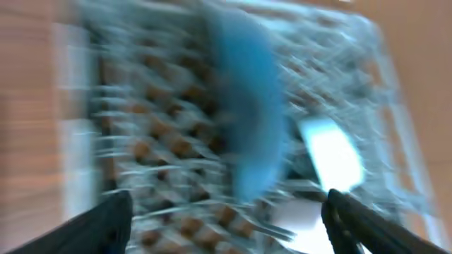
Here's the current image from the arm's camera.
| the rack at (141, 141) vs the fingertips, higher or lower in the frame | higher |
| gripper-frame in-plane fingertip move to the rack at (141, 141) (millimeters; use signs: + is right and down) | [-112, 76] |
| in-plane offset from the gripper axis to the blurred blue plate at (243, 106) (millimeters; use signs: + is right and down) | [22, 20] |
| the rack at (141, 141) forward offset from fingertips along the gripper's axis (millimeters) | 199 |
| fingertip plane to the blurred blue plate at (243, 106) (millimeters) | 185 |
